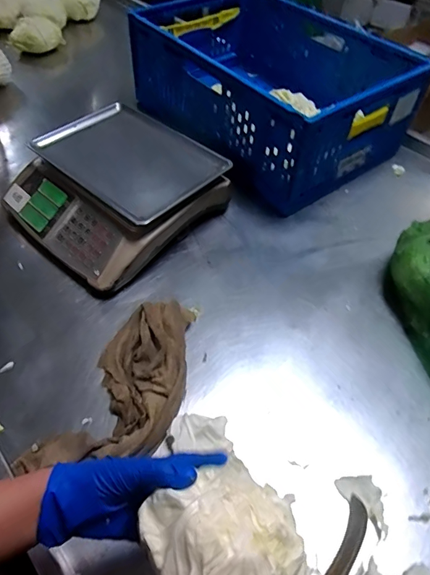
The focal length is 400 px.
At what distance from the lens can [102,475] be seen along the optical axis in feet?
1.142

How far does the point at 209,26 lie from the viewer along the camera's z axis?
1105mm

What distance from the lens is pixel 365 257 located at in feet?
2.549

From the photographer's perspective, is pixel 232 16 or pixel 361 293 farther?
pixel 232 16

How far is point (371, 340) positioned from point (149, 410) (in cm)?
37.3

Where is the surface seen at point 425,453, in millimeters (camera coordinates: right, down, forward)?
(286, 224, 560)

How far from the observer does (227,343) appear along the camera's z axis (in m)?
0.648

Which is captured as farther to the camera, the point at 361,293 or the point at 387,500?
the point at 361,293

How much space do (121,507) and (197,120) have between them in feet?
2.729

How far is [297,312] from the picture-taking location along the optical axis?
0.694 m

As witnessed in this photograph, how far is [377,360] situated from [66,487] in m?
0.491

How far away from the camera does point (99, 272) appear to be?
67.2 centimetres

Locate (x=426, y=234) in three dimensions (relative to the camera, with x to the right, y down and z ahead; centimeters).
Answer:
(35.5, -9.0, 68.0)

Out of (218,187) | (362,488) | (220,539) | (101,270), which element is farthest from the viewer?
(218,187)

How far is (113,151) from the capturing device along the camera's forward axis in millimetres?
796

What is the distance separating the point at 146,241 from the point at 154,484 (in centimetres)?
43.2

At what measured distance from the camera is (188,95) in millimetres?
925

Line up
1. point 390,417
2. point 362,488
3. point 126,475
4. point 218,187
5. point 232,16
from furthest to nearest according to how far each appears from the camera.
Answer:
1. point 232,16
2. point 218,187
3. point 390,417
4. point 362,488
5. point 126,475

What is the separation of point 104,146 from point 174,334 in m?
0.433

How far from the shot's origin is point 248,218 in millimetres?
833

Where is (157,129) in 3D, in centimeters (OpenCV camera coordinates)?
(-11.8, -32.8, 81.6)

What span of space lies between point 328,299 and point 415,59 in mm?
575
